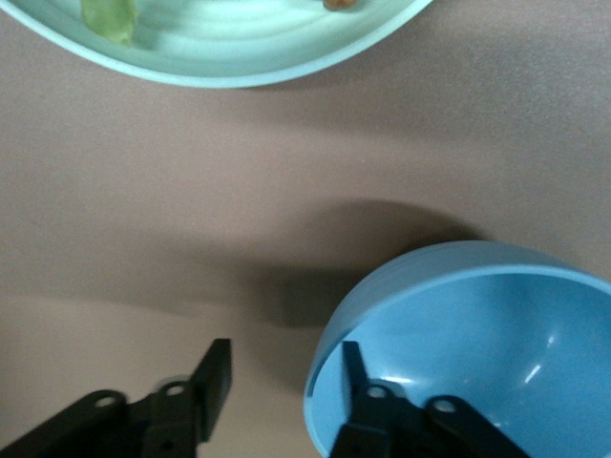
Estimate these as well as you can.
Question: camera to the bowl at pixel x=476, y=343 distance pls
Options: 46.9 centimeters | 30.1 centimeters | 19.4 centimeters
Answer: 19.4 centimeters

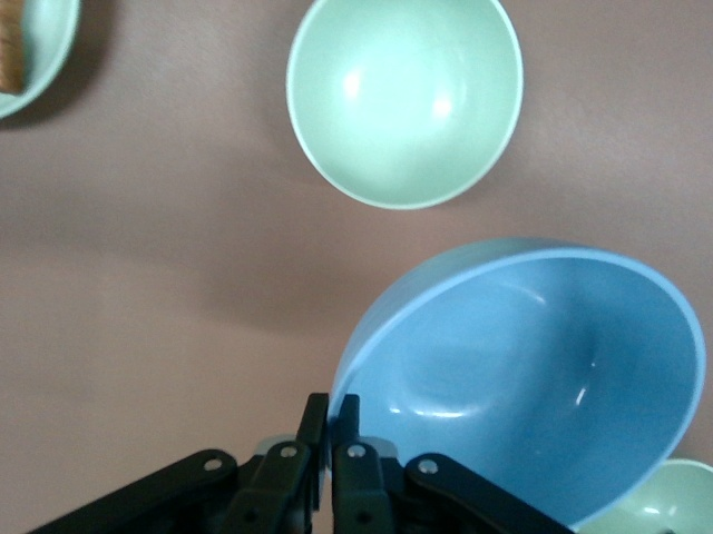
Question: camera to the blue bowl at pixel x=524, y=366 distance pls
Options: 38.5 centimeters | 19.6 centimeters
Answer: 19.6 centimeters

